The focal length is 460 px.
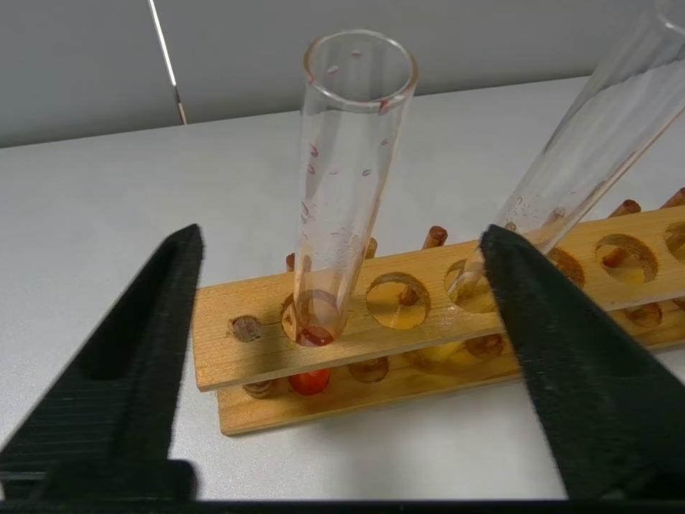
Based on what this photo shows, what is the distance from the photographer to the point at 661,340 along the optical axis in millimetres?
246

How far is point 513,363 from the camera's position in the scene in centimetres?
23.3

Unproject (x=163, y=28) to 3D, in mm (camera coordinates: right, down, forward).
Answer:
(-112, -142, 277)

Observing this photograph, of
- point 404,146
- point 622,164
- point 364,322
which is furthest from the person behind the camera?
point 404,146

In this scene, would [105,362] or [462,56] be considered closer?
[105,362]

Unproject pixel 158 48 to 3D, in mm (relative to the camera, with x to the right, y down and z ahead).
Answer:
(-120, -135, 288)

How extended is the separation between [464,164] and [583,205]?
0.21 meters

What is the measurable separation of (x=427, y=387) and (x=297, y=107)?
23.0cm

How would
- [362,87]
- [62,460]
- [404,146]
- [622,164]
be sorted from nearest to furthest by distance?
[62,460]
[362,87]
[622,164]
[404,146]

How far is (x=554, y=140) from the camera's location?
11.2cm

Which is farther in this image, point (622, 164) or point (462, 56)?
point (462, 56)

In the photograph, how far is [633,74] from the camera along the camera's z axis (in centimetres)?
8.8

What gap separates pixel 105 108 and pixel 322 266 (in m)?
0.28

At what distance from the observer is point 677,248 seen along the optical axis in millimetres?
204

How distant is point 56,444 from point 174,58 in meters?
0.29

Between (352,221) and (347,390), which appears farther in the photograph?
(347,390)

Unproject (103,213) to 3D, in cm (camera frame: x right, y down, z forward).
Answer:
(-15.3, -2.8, 28.2)

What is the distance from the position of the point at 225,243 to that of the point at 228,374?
0.14 m

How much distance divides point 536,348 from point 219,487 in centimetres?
17.0

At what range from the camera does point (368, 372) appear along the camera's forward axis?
0.23 metres

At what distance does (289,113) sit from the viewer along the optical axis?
34.1cm

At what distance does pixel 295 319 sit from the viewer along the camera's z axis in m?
0.15

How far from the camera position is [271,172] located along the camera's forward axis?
1.012ft
